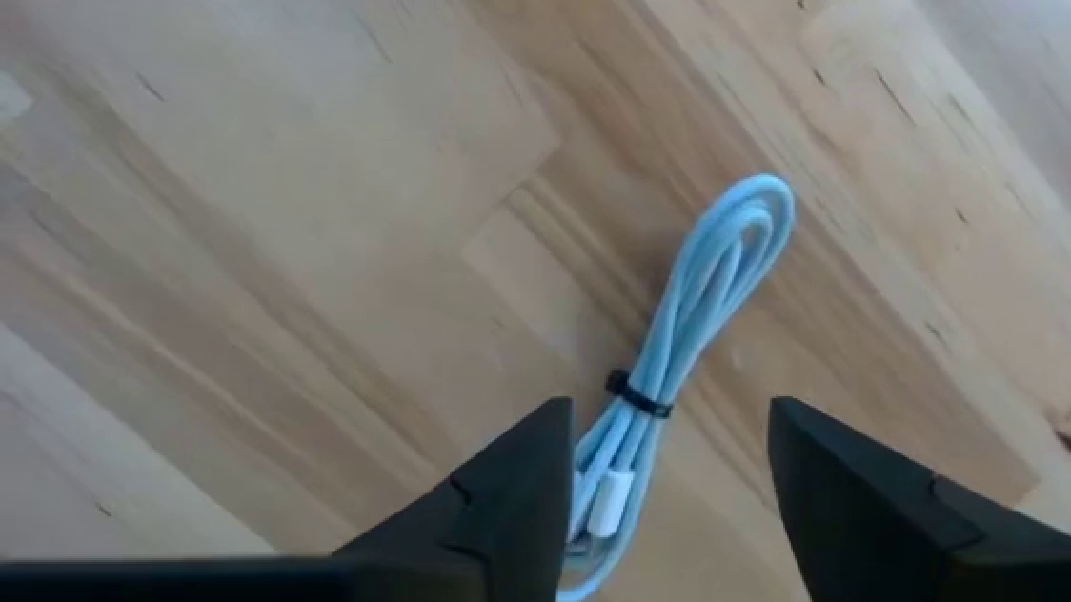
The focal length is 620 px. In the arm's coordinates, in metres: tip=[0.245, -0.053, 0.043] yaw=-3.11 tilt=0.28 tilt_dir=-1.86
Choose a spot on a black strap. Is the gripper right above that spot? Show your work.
Black strap: at (616, 381)
Where the gripper would land: (652, 377)
Error right in the image ≈ -0.008 m
Error up in the image ≈ -0.003 m
Image right, in the arm's axes = (cos(yaw), sin(yaw)) = (cos(-3.11), sin(-3.11)) = (-1.000, -0.032)
Image up, in the arm's axes = (-sin(yaw), cos(yaw)) = (0.032, -1.000)
Move = error right × image right + error up × image up = -0.008 × (-1.000, -0.032) + (-0.003) × (0.032, -1.000) = (0.008, 0.003) m
Target = tip + move = (0.245, -0.053) + (0.008, 0.003) = (0.253, -0.050) m
Distance to move = √(0.008² + 0.003²) = 0.009 m
Lined up (within 0.02 m)? 0.009 < 0.02, so yes
